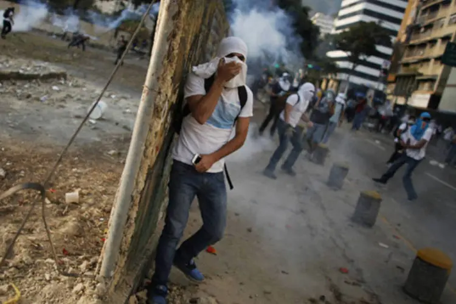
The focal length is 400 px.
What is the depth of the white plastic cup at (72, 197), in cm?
383.2
